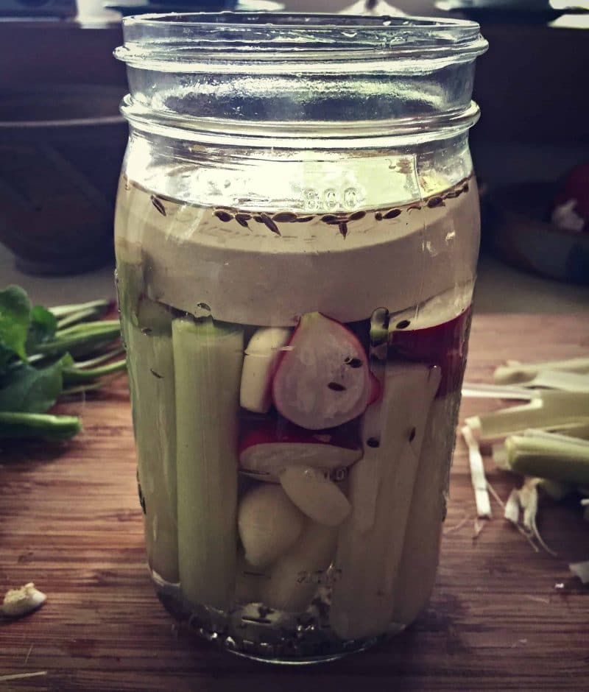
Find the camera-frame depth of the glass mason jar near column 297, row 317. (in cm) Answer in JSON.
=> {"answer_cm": 27.2}
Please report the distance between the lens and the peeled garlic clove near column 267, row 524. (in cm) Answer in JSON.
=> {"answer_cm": 29.0}
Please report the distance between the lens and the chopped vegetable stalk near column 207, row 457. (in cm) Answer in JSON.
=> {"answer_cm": 29.2}
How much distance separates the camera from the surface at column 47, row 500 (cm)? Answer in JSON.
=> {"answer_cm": 38.3}
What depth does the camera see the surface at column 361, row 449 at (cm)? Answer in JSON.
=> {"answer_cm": 28.7}
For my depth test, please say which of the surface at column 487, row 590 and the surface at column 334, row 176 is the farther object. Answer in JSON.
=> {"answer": "surface at column 487, row 590"}
